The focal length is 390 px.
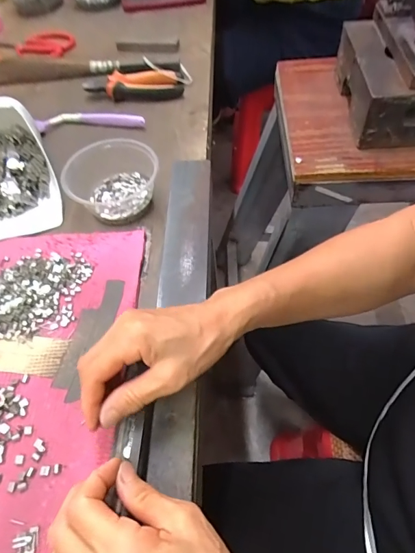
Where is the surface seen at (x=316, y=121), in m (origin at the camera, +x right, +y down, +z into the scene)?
(0.167, -0.238, 0.597)

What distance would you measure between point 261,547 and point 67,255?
0.368m

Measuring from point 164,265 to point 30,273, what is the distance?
0.136m

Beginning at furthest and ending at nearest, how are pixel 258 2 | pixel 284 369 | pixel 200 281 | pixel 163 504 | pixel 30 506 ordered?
1. pixel 258 2
2. pixel 284 369
3. pixel 200 281
4. pixel 30 506
5. pixel 163 504

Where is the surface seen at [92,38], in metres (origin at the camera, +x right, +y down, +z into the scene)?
(-0.213, -0.441, 0.721)

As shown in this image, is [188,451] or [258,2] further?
[258,2]

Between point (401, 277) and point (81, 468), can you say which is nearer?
point (81, 468)

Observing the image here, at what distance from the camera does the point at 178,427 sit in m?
0.326

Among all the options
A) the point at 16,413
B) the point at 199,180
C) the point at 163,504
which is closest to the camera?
the point at 163,504

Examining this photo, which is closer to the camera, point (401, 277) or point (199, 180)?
point (401, 277)

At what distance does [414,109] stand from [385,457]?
42.3 cm

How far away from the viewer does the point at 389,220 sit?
0.363 metres

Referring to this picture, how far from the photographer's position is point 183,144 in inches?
20.99

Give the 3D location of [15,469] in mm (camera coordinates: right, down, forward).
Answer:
(-150, 151, 303)

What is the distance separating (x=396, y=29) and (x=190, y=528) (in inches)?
26.23

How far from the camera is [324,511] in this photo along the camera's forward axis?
1.365 ft

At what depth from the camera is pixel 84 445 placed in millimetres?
312

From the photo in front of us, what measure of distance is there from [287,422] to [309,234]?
22.34 inches

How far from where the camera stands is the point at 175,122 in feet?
1.862

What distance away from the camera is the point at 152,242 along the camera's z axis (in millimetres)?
438

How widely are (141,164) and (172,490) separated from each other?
0.349 m

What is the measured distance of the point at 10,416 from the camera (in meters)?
0.325

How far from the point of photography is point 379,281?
0.346 meters
